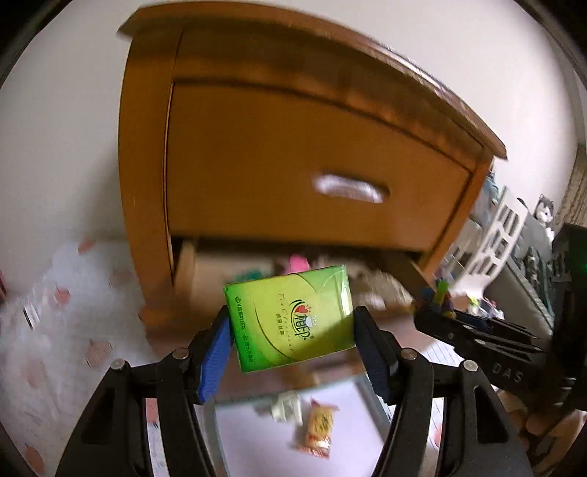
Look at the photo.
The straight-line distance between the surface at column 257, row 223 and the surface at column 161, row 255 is 0.11m.
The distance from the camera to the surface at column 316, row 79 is 0.15m.
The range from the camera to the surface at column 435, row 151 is 0.21m.
